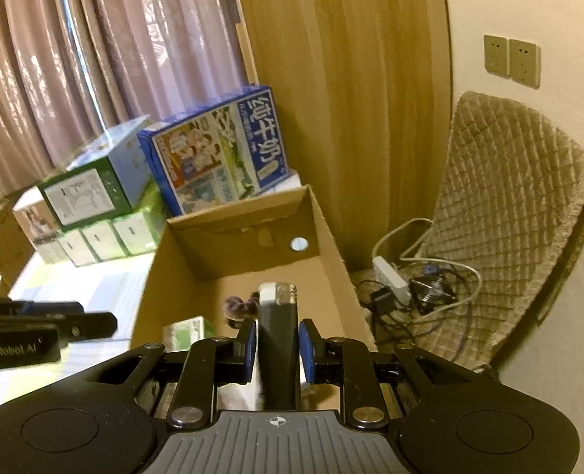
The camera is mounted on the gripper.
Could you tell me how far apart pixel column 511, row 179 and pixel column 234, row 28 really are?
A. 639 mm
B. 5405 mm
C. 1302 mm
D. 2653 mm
C
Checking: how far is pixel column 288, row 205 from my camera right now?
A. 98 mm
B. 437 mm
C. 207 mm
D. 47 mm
B
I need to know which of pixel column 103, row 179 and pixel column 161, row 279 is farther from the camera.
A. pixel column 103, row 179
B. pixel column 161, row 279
A
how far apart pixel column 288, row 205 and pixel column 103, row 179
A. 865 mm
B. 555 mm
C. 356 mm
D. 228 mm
C
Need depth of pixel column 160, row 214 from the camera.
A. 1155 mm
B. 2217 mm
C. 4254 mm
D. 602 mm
D
